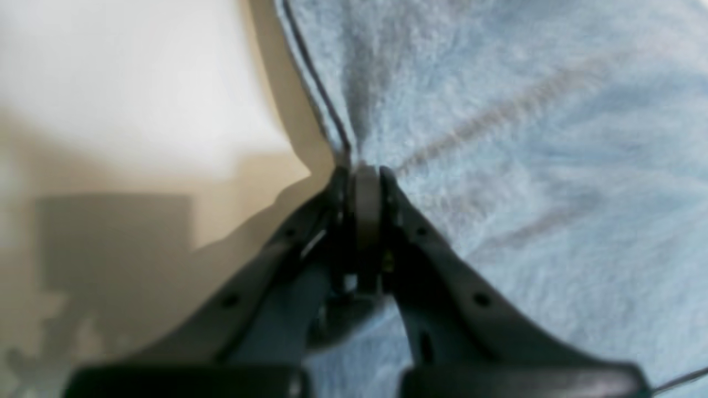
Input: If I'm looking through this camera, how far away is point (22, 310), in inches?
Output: 3.8 inches
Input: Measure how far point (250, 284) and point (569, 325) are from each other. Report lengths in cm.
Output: 17.1 centimeters
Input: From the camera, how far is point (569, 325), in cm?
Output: 15.8 centimeters
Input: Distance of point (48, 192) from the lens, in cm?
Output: 9.4 centimeters
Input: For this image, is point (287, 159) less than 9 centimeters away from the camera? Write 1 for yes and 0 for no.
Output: 0
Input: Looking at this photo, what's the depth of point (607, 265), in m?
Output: 0.163 meters
